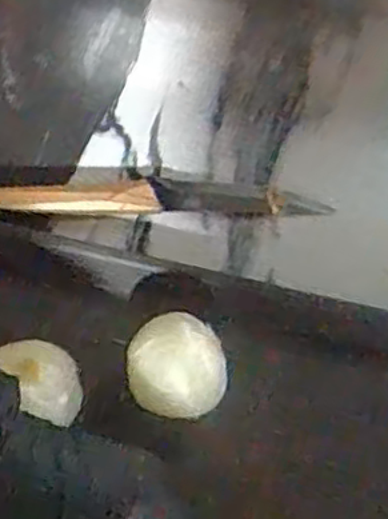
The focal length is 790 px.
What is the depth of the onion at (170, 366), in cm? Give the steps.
Opposite edges: (176, 312), (176, 419)
Physical size ≈ 5.6 cm
Size in the image = 419 − 312 = 107 px
Depth = focal length × physical size / size in the image = 790 × 5.6 / 107 = 41.3 cm
